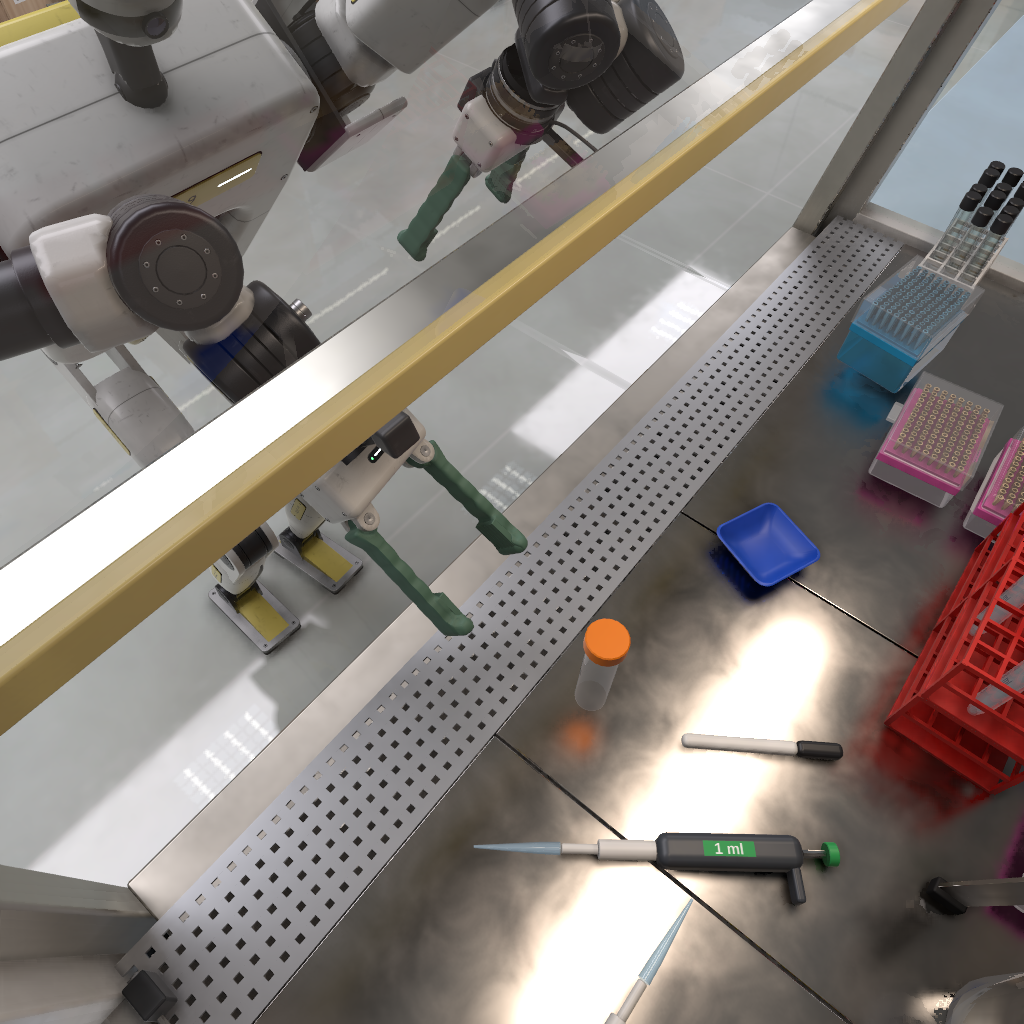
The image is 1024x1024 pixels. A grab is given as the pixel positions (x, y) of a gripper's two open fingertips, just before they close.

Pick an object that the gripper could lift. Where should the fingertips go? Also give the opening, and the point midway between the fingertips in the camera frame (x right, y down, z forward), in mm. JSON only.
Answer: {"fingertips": [[757, 731], [761, 768]], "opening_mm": 32, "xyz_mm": [214, 206, 651]}

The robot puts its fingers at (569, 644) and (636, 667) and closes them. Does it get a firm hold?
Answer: Yes

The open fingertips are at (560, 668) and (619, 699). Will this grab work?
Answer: No

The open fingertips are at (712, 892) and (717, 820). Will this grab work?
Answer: Yes

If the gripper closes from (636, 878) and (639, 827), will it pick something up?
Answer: Yes

